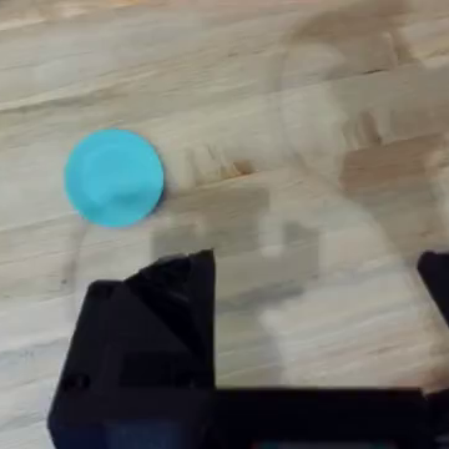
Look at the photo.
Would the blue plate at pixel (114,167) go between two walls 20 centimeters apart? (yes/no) yes
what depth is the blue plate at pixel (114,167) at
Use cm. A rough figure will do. 54
